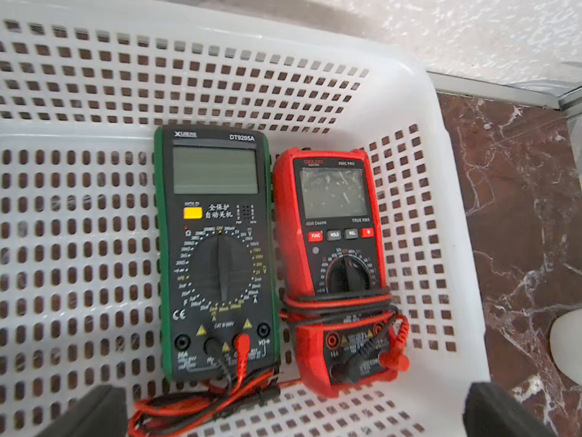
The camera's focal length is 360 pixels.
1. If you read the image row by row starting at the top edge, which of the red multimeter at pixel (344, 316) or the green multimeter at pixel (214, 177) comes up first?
the green multimeter
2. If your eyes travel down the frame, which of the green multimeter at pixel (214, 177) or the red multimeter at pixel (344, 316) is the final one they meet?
the red multimeter
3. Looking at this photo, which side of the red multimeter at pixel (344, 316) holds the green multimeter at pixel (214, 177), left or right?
left
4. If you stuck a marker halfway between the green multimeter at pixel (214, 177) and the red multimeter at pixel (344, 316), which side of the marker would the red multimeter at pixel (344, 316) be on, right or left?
right
